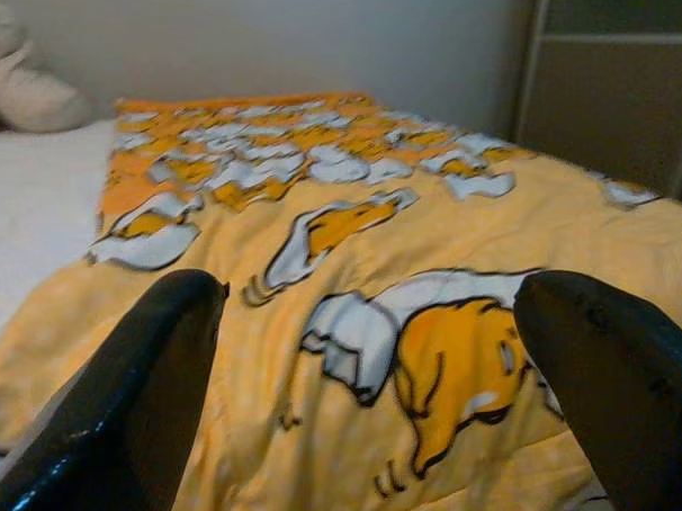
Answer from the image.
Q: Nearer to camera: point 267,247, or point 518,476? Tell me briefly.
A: The closer one is point 518,476.
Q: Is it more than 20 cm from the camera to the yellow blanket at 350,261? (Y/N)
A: Y
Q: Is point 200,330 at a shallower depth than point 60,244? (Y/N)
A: Y
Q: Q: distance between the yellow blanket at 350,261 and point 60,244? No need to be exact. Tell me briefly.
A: Close to 38 cm.
